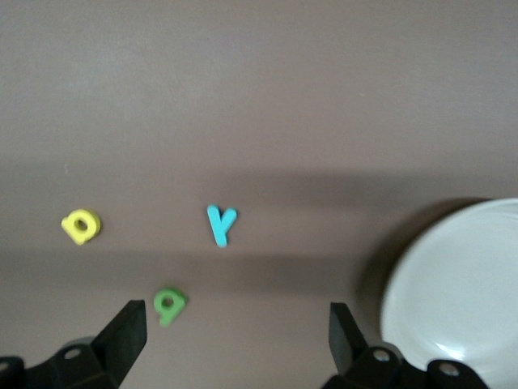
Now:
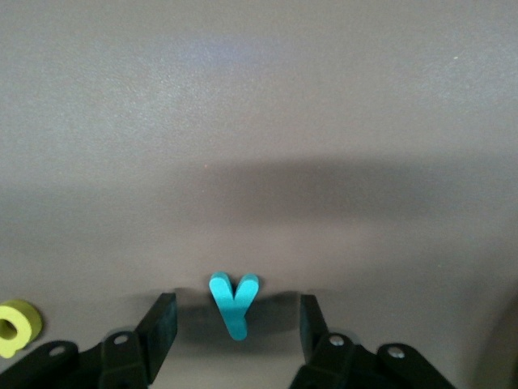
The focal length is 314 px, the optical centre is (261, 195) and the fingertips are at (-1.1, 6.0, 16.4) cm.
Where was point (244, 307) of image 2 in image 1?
[226, 227]
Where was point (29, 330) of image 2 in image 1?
[95, 228]
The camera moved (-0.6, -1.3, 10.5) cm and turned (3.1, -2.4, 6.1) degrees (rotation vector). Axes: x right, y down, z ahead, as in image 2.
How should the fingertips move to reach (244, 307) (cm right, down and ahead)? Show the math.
Match in image 1: (226, 227)
Lens distortion: small
Corrected for the turn = (226, 227) rotated by (-3.1, 2.4, -6.1) degrees = (244, 247)
Parallax in y = 247 - 307 = -60 px
Pixels from centre = 247 - 195 = 52 px
Depth = (focal length × move down - pixels from centre × move ahead) / parallax = (314 × (-1.3) - 52 × 10.5) / (-60) = (-408.2 - 546) / (-60) = -954.2 / (-60) = 15.9 cm
Right of the camera = (x - centre x) × depth / focal length = (244 - 261) × 15.9 / 314 = -0.9 cm
Down from the camera = (y - centre y) × depth / focal length = (307 - 195) × 15.9 / 314 = 5.7 cm
Offset = (right, down, depth) - fingertips = (-0.9, 5.7, 15.9) - (-1.1, 6.0, 16.4) = (0.2, -0.3, -0.5) cm
Would closing now pinch that exact spot? yes
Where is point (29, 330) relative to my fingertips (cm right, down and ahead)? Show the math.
Match in image 1: (95, 228)
Lens distortion: small
Corrected for the turn = (95, 228) rotated by (-3.1, 2.4, -6.1) degrees = (115, 261)
Parallax in x = 115 - 29 = 86 px
Pixels from centre = 115 - 261 = -146 px
Depth = (focal length × move right - pixels from centre × move ahead) / parallax = (314 × (-0.6) - (-146) × 10.5) / 86 = (-188.4 - (-1533)) / 86 = 1344.6 / 86 = 15.6 cm
Right of the camera = (x - centre x) × depth / focal length = (29 - 261) × 15.6 / 314 = -11.5 cm
Down from the camera = (y - centre y) × depth / focal length = (330 - 195) × 15.6 / 314 = 6.7 cm
Offset = (right, down, depth) - fingertips = (-11.5, 6.7, 15.6) - (-1.1, 6.0, 16.4) = (-10.4, 0.7, -0.8) cm
Would closing now pinch that exact spot? no
